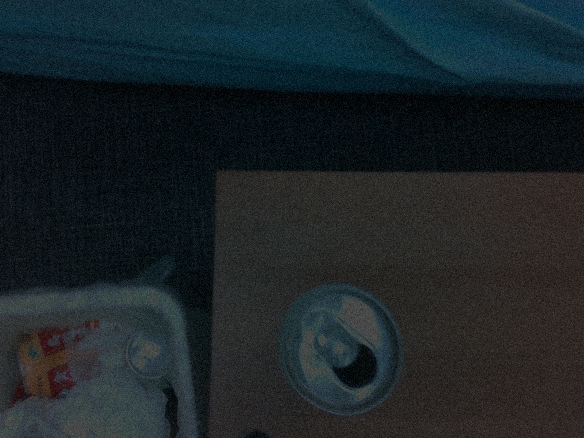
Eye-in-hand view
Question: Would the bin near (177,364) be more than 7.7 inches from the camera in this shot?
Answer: Yep

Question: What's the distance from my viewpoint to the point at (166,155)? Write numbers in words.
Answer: Thirty-four inches

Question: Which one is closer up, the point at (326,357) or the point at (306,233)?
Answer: The point at (326,357)

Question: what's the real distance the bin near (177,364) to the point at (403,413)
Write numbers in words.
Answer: Seven inches

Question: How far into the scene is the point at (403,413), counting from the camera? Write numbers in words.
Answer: Fifteen inches

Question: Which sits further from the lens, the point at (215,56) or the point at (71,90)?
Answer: The point at (71,90)

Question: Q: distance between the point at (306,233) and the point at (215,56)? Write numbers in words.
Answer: Thirteen inches

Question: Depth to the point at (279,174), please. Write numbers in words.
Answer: Sixteen inches

